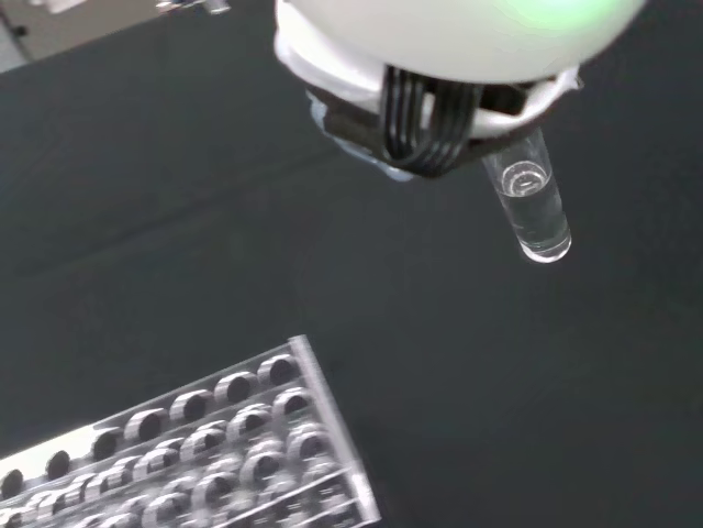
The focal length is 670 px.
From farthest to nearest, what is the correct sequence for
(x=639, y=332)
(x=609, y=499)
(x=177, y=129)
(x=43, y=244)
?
(x=177, y=129), (x=43, y=244), (x=639, y=332), (x=609, y=499)

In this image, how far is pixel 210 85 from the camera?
664 mm

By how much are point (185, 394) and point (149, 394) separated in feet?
0.31

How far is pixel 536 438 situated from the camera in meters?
0.39

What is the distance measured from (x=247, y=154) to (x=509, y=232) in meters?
0.24

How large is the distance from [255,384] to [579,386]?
0.629 feet

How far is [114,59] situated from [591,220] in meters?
0.52

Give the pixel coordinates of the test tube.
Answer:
(528, 210)

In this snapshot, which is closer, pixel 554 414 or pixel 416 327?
pixel 554 414

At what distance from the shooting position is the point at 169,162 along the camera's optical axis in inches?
23.36

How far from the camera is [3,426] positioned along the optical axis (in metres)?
0.44

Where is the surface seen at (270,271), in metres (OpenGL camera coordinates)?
(-0.062, -0.005, -0.496)

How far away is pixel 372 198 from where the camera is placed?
53.1 centimetres

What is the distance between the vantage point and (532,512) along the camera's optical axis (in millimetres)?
360

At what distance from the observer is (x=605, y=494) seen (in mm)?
360

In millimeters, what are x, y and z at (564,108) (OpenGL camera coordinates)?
(176, 132, -570)

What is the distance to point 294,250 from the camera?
0.51m

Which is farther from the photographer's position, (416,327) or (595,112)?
(595,112)
